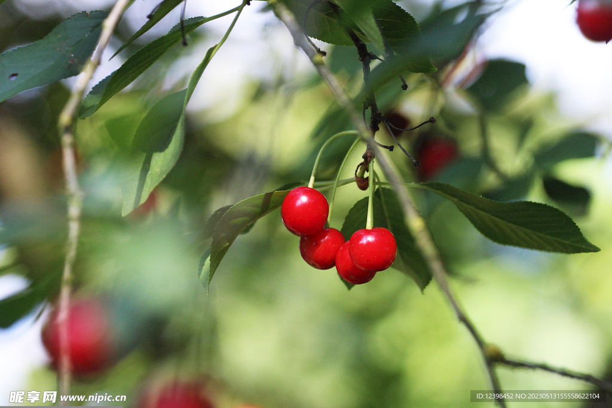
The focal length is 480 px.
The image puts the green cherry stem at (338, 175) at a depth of 0.192 metres.
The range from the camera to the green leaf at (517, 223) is 0.193 metres.
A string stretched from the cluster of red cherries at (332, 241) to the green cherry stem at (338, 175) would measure 0.026 metres.
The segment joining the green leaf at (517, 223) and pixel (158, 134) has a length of 0.148 metres.
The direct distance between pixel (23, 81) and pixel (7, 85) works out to 0.006 metres.
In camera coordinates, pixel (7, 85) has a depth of 0.179 metres.
